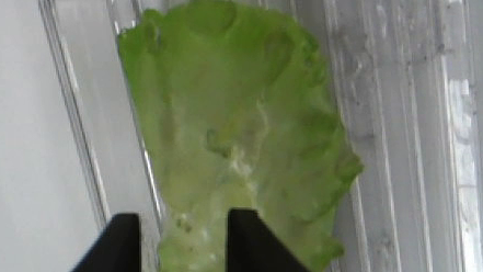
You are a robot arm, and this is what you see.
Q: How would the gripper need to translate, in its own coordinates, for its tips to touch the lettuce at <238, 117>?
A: 1.8 cm to the right, 1.3 cm up, 4.6 cm forward
